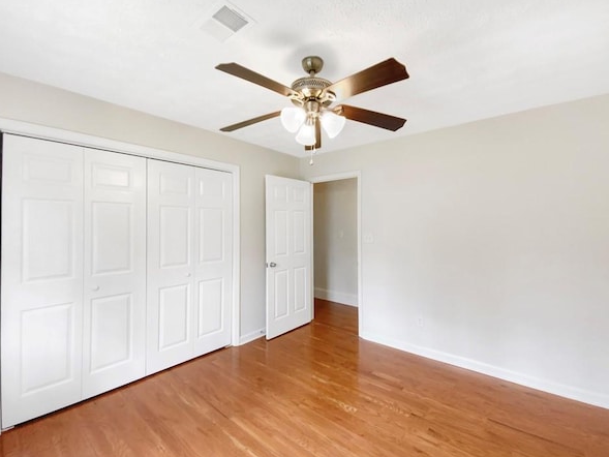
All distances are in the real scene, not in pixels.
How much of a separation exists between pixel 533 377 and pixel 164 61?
12.1ft

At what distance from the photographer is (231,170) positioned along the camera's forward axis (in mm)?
3231

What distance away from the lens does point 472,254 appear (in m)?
2.69

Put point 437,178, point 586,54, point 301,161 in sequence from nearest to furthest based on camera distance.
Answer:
point 586,54, point 437,178, point 301,161

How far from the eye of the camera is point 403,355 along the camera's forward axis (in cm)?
300

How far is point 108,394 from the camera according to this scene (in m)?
2.33

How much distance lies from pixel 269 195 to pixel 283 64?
183cm

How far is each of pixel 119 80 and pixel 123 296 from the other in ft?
5.55

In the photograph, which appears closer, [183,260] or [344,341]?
[183,260]

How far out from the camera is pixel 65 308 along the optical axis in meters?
2.15

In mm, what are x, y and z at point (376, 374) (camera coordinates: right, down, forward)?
(681, 1376, 2606)

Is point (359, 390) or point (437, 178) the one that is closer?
point (359, 390)

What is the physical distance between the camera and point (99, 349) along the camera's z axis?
2.32m

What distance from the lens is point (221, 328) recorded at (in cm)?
317

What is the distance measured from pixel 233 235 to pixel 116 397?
1755 mm

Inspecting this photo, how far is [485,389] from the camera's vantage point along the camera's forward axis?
235 cm

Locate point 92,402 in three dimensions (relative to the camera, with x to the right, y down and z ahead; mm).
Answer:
(-1658, 1367, 2222)

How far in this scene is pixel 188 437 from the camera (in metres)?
1.84

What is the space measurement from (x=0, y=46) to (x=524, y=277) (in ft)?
13.1

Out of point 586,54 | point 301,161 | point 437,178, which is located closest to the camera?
point 586,54

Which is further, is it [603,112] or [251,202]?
[251,202]

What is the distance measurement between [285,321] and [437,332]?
1.79 meters

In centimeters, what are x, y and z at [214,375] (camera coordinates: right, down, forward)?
(-83, 137, 261)
